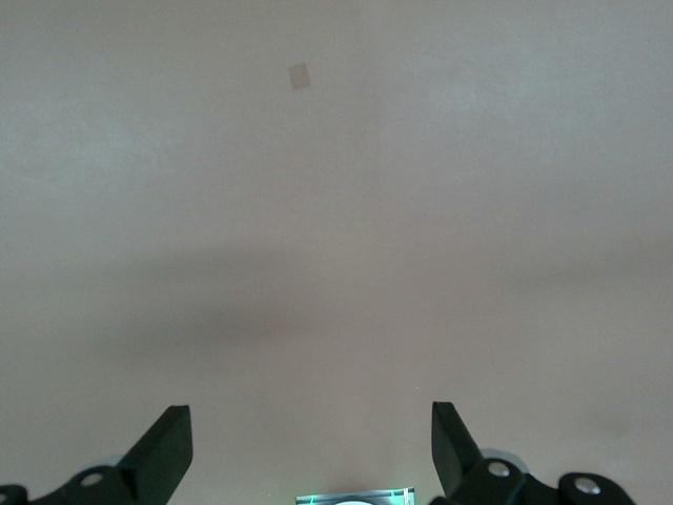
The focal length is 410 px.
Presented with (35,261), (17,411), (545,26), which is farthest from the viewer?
(17,411)

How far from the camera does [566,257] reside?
1.864ft

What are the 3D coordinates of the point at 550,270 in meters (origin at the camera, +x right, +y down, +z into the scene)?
(0.298, 0.020, 0.573)

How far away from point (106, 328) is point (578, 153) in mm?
709

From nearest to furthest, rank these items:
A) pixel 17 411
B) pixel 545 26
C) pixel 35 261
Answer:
1. pixel 545 26
2. pixel 35 261
3. pixel 17 411

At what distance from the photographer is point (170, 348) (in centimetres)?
60.6

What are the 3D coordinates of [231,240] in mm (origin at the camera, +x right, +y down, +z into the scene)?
(-150, -23, 568)

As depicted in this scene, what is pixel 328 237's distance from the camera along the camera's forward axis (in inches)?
22.24

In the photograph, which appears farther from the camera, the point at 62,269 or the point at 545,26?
the point at 62,269

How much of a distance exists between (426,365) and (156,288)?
0.411 metres

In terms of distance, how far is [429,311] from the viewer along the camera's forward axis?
588mm

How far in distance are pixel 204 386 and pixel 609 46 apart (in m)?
0.722

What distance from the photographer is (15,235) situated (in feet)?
1.863

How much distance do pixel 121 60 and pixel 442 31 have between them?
16.06 inches

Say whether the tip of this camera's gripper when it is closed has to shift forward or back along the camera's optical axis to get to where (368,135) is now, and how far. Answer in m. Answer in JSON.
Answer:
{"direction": "forward", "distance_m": 0.370}

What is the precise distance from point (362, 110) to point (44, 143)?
42.6 cm

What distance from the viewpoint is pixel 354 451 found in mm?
644

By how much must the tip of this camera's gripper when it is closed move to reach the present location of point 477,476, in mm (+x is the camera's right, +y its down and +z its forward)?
(45, -7, -62)

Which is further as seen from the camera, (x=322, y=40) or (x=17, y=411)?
(x=17, y=411)

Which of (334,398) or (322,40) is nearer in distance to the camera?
(322,40)

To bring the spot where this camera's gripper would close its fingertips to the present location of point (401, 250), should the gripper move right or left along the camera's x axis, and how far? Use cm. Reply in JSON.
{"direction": "right", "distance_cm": 9.6}

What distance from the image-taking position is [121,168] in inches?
21.53

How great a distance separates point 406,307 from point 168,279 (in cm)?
34.3

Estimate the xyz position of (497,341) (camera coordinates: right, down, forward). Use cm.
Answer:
(23.3, 12.4, 59.8)

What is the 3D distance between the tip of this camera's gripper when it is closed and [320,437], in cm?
52.2

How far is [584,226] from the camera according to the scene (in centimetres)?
55.8

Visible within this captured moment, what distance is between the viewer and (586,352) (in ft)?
1.970
